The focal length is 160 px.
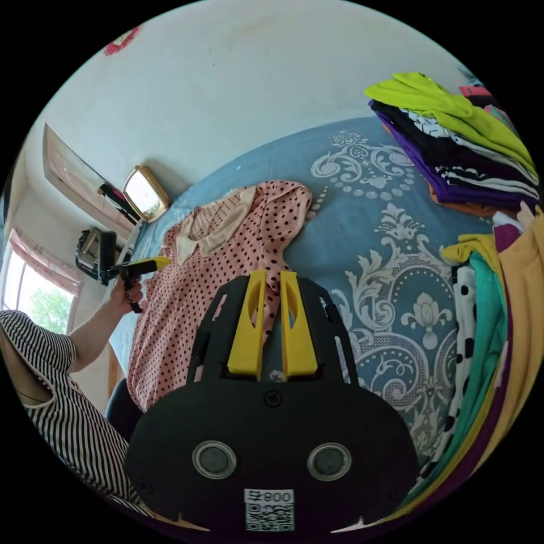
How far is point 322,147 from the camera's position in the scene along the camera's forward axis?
0.398 m

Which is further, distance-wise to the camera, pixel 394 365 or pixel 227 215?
pixel 227 215

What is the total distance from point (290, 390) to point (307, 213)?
1.050 feet

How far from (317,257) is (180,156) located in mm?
1036

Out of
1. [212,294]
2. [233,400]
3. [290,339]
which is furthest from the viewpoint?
[212,294]

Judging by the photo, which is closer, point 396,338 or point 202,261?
point 396,338

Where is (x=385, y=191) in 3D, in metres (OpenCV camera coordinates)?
(0.220, -0.166, 0.241)

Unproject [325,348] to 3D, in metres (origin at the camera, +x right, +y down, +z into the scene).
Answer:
(0.024, 0.033, 0.067)

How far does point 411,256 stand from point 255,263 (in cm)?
25.9

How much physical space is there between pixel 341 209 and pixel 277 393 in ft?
1.025

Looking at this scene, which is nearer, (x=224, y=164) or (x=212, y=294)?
(x=212, y=294)

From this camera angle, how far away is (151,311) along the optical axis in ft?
1.538

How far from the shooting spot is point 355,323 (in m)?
0.188

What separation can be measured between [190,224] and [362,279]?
62.2 centimetres

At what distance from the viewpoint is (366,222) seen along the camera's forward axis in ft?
0.784

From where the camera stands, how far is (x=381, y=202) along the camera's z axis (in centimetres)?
23.8

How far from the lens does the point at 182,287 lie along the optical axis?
0.397m

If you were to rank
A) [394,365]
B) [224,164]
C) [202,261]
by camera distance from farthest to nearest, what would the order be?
1. [224,164]
2. [202,261]
3. [394,365]

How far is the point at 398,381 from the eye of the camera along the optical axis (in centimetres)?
12.9

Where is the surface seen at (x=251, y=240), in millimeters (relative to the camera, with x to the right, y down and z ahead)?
(-48, -74, 326)

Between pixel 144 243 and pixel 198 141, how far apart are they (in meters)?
0.818

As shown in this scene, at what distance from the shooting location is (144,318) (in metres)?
0.474

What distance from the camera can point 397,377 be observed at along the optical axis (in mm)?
132
